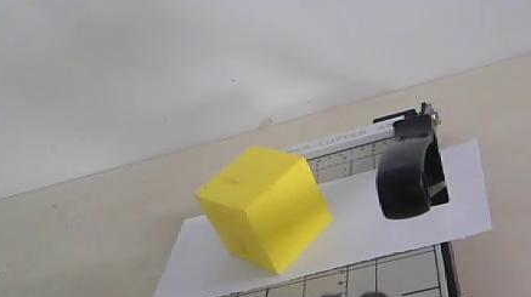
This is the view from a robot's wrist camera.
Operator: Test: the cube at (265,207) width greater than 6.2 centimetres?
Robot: yes
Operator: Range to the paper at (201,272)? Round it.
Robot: 45 centimetres
